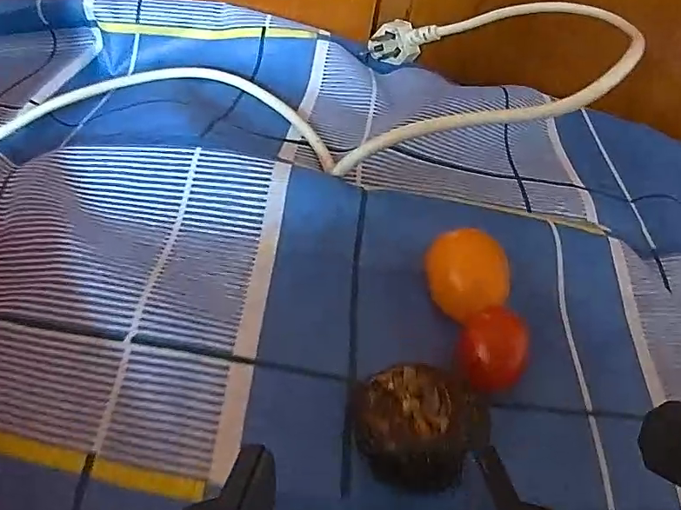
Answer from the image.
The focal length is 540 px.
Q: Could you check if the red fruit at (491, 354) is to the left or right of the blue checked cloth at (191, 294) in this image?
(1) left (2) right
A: 2
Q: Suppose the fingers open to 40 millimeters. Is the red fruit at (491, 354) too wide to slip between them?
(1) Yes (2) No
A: 2
